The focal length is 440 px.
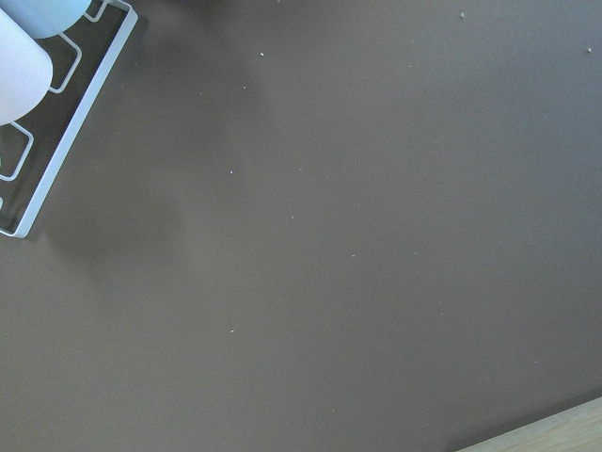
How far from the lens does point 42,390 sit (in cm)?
36.4

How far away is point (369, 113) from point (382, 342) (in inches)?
7.70

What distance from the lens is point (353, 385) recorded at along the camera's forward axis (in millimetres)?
354

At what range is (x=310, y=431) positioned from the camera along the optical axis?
351 millimetres

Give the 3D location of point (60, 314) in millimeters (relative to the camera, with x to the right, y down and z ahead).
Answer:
(-205, 74, 372)

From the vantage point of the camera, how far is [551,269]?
0.359 m

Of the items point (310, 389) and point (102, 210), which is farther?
point (102, 210)

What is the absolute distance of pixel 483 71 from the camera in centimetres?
38.5

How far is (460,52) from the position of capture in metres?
0.388

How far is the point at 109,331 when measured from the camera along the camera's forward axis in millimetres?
369

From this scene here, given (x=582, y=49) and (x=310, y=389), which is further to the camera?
(x=582, y=49)

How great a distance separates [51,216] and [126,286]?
0.308 feet

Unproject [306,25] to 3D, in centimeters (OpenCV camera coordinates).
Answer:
(0.4, -18.4, 39.8)

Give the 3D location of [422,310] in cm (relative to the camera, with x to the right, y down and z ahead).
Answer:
(10.0, 6.7, 35.9)

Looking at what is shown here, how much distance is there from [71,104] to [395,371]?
366 mm

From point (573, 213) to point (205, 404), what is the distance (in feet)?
1.125

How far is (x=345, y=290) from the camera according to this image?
36.4cm

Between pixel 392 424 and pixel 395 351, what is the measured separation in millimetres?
56

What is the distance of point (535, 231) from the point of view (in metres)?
0.364

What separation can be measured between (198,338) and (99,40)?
0.931ft
